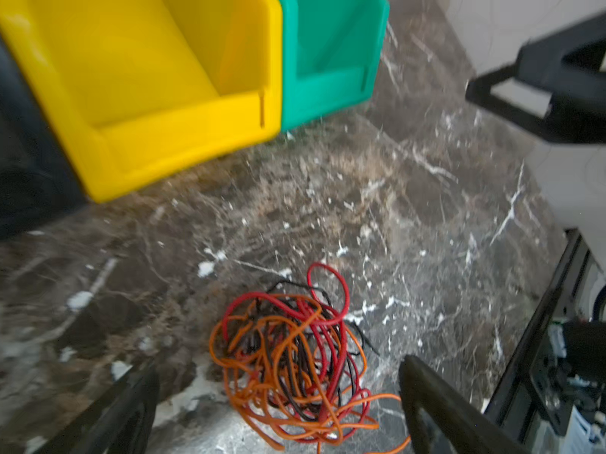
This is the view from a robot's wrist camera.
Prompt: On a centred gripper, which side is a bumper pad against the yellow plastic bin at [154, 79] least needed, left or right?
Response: right

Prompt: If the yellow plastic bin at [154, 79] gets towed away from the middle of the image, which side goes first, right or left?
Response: left

